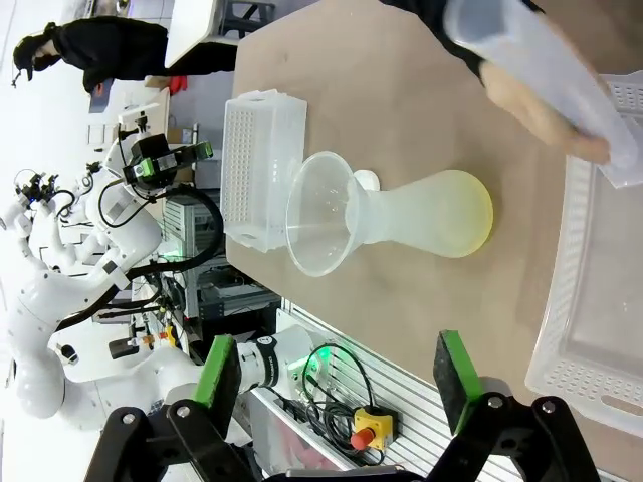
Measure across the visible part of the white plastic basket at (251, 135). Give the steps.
Real size ≈ 29.1 cm
Edge pixels: (255, 248), (267, 91)
Size in the image = √((267 − 255)² + (248 − 91)²) = 157 px
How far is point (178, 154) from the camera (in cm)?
53.3
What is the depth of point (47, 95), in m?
2.87
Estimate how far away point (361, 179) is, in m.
0.53
